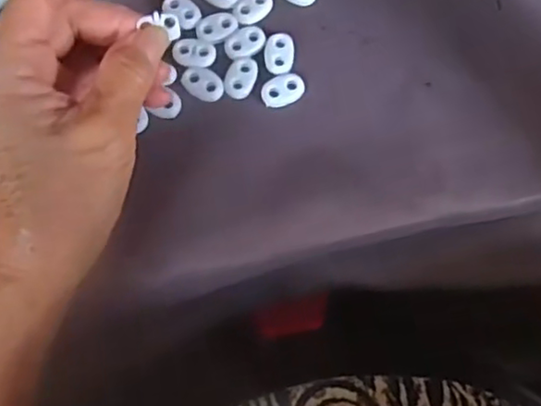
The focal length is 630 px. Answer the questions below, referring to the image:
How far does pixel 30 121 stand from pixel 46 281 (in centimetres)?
6.0

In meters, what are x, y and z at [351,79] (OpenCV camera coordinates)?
(0.041, -0.065, 0.328)

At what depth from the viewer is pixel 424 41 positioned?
0.34m

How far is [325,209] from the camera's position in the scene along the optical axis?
0.32 meters

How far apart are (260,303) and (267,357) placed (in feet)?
0.15

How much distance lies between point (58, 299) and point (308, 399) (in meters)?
0.13

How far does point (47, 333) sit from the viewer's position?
0.802ft

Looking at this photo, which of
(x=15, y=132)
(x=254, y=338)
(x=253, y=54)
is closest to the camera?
(x=15, y=132)

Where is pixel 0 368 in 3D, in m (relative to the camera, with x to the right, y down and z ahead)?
(-0.101, 0.061, 0.235)

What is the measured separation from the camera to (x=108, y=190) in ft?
0.79

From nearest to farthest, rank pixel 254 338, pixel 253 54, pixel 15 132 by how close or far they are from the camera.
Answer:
1. pixel 15 132
2. pixel 253 54
3. pixel 254 338

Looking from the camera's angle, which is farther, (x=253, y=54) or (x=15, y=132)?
(x=253, y=54)

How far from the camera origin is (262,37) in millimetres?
330

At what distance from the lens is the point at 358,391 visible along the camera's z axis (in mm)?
311

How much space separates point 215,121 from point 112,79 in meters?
0.09

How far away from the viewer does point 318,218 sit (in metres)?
0.32

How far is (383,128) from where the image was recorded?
324mm

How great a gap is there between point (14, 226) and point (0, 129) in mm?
36

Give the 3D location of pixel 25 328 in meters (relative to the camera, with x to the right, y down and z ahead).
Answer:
(-0.092, 0.047, 0.235)

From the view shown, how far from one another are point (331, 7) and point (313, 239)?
12.5cm

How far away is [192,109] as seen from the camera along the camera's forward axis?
32.2 cm

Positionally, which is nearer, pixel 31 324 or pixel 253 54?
pixel 31 324
